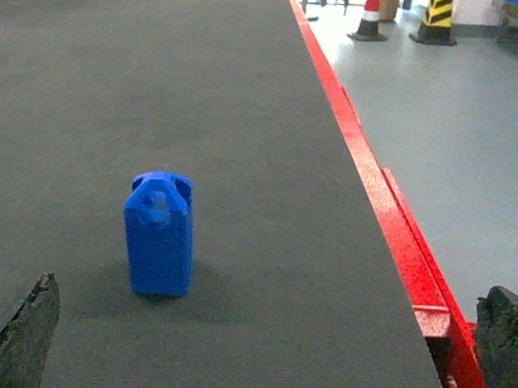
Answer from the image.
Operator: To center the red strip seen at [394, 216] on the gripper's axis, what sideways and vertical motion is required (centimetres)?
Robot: You'd move 16.5 cm right and 22.5 cm down.
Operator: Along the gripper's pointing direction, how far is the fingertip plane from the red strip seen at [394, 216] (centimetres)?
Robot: I'd say 33.1 cm.
